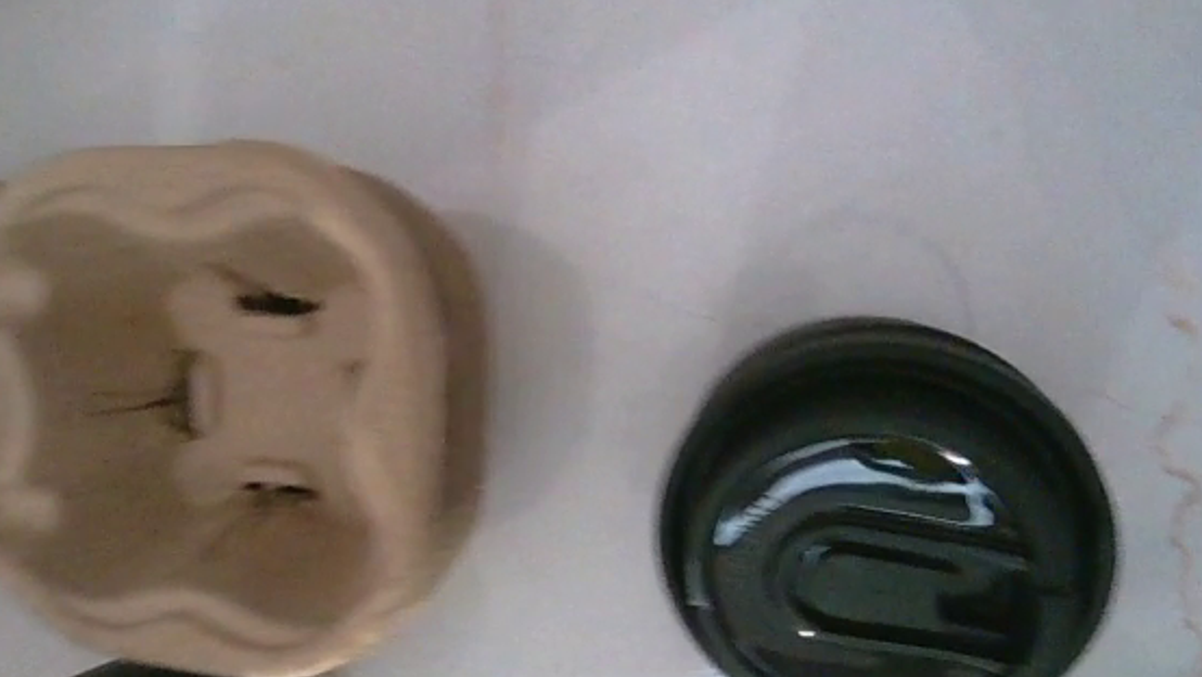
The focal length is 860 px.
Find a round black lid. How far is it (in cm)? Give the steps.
Pixel: (888, 539)
Edges: (665, 495), (1113, 550)
Span in the image = √((1113 − 665)² + (550 − 495)²) = 451 px
Physical span ≈ 8.5 cm
Depth = focal length × physical span / span in the image = 860 × 8.5 / 451 = 16.2 cm
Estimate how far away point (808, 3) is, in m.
0.20
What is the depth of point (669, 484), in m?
0.19
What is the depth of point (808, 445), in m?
0.17
